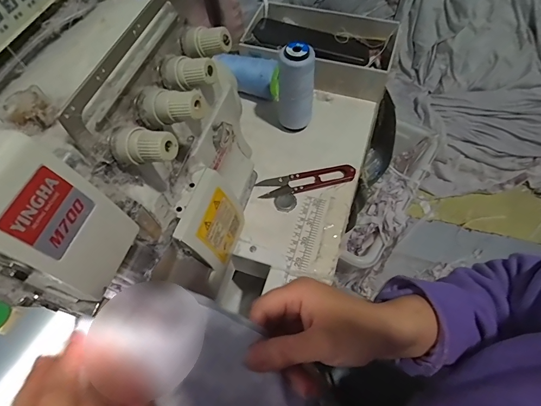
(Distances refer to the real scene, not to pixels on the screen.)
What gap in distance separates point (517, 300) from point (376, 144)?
30.1 cm

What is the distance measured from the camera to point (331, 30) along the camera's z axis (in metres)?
0.510

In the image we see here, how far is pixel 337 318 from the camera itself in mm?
259

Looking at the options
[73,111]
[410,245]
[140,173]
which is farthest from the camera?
[410,245]

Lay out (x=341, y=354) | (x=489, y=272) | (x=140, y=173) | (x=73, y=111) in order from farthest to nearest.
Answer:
(x=489, y=272) → (x=341, y=354) → (x=140, y=173) → (x=73, y=111)

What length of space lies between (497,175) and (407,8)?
74.6cm

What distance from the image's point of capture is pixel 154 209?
0.236 meters

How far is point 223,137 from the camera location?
12.98 inches

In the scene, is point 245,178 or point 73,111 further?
point 245,178

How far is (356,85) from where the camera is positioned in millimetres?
471

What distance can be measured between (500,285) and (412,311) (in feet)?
0.396

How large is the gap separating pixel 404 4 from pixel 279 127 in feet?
4.146

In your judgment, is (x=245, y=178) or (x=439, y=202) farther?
(x=439, y=202)

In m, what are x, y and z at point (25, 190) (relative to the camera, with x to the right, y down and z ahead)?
(-0.104, -0.005, 0.147)

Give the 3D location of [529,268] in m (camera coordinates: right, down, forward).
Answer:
(0.257, 0.065, 0.346)

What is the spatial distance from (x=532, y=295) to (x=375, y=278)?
32.65 inches

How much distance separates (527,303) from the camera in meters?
0.321

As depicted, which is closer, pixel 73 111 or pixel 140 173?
pixel 73 111

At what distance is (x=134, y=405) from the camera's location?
0.210 metres

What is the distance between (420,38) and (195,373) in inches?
57.67

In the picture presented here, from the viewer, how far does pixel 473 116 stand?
4.277ft

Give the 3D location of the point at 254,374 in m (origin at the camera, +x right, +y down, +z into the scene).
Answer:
(-0.012, 0.123, 0.250)

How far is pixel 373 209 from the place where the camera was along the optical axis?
86.0cm
